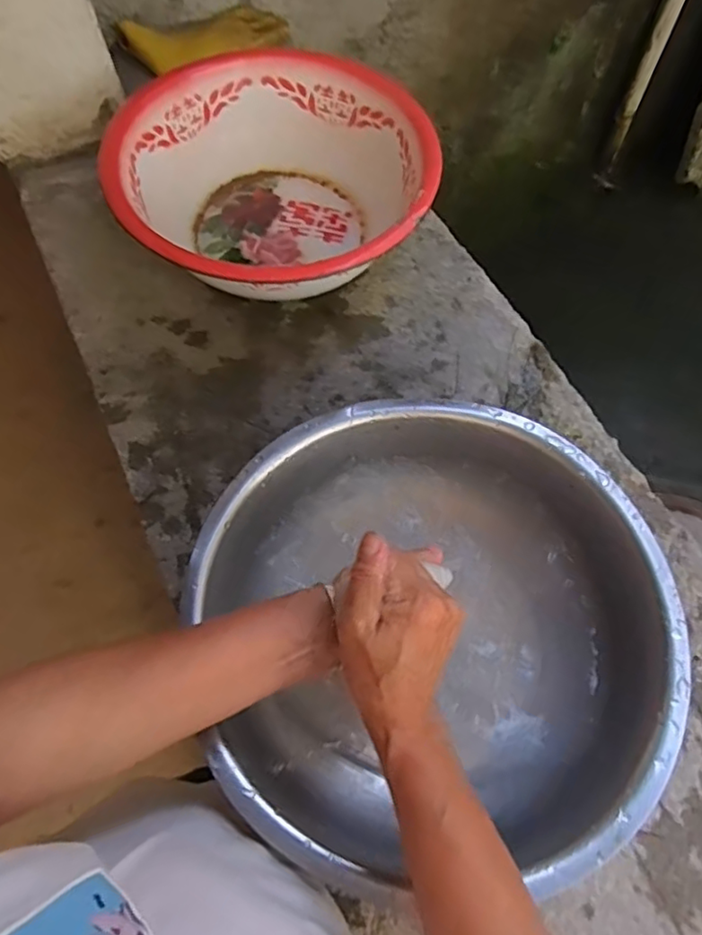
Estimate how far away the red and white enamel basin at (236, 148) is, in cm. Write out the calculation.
Opposite edges: (96, 170), (441, 170)
Real size ≈ 40.5 cm
Size in pixels = 441 - 96 = 345 px
Focal length ≈ 600 px
Depth = focal length * real size / size in pixels = 600 * 40.5 / 345 = 70.4 cm
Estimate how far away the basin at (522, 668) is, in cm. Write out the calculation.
Opposite edges: (180, 610), (684, 610)
Real size ≈ 40.0 cm
Size in pixels = 684 - 180 = 504 px
Depth = focal length * real size / size in pixels = 600 * 40.0 / 504 = 47.6 cm
